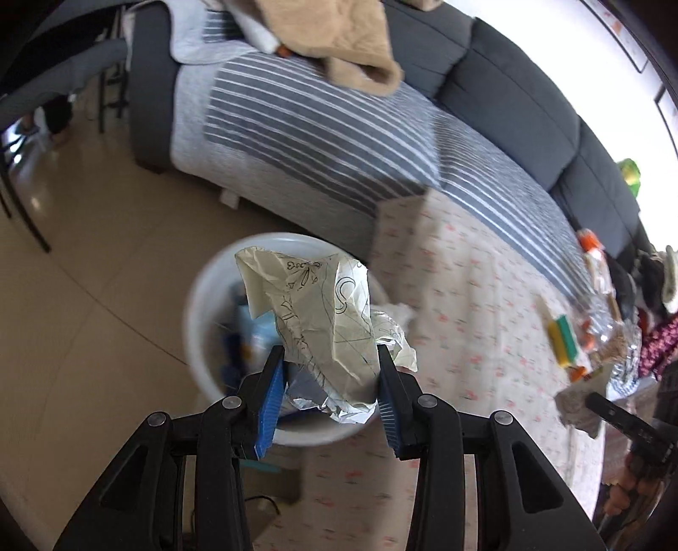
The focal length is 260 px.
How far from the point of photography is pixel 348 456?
8.38 inches

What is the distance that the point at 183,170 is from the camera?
1.671 ft

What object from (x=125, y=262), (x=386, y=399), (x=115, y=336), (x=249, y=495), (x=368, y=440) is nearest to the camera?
(x=386, y=399)

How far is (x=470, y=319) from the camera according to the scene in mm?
278

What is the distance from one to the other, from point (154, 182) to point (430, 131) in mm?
734

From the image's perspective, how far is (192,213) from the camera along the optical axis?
1.877ft

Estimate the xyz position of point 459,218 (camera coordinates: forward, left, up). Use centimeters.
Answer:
(37.3, -20.4, 10.8)

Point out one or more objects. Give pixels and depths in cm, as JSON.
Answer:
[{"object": "white bin", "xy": [199, 322], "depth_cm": 18.3}]

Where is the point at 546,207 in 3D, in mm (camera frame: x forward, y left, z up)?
(554, -640, 235)

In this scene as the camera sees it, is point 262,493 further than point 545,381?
Yes

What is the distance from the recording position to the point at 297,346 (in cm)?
10.6

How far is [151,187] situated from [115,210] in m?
0.124

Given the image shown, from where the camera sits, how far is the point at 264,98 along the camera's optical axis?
358 millimetres

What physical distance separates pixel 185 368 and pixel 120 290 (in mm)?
233

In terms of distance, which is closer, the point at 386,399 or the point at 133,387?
the point at 386,399

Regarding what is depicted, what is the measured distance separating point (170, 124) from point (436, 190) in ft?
1.935

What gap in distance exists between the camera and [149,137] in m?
0.474

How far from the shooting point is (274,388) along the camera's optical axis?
0.089m
